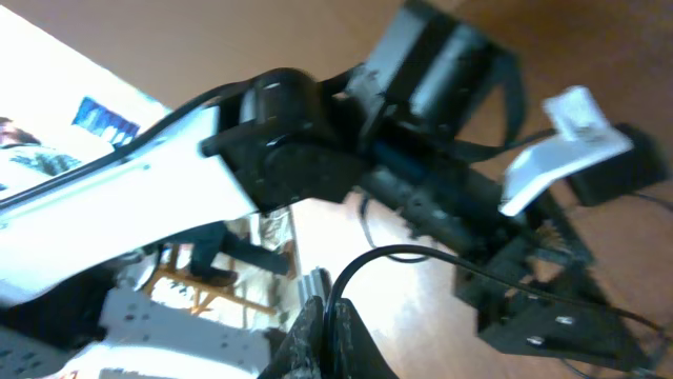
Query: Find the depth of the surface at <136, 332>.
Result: 297 mm
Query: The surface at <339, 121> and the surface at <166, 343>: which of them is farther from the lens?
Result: the surface at <166, 343>
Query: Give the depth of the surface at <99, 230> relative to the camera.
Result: 201 mm
